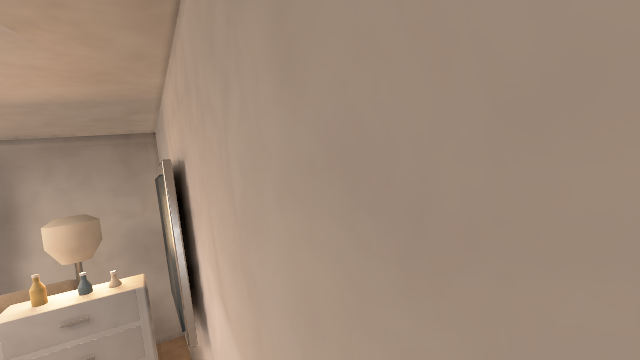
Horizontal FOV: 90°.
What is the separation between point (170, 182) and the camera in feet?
5.941

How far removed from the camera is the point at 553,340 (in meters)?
0.206

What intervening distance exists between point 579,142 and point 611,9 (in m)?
0.068

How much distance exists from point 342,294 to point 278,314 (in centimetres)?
31.0

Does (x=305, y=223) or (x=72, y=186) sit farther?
(x=72, y=186)

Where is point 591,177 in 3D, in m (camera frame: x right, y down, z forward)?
(0.151, -0.001, 0.177)

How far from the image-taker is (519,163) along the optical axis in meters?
0.210

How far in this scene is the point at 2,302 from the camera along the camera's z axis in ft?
9.181

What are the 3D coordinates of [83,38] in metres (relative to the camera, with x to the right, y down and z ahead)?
(-1.059, -0.634, 1.428)

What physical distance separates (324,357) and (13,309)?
2.863 m

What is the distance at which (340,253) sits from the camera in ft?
1.399

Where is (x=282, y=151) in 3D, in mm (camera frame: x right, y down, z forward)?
(-65, -49, 553)

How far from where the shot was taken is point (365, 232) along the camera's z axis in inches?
14.59

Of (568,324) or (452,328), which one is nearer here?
(568,324)

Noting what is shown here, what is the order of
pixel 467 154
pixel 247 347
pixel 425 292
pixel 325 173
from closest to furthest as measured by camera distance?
pixel 467 154 → pixel 425 292 → pixel 325 173 → pixel 247 347

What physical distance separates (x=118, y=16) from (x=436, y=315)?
1565 mm

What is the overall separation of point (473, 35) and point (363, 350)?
372mm

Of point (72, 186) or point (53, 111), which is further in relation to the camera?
point (72, 186)

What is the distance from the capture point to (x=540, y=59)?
0.629 feet

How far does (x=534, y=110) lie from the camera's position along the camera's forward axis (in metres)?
0.198

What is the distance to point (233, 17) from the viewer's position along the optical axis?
69.2 centimetres

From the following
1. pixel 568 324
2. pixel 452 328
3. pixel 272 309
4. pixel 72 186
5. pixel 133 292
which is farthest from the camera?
pixel 72 186

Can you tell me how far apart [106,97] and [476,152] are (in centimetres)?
275.5
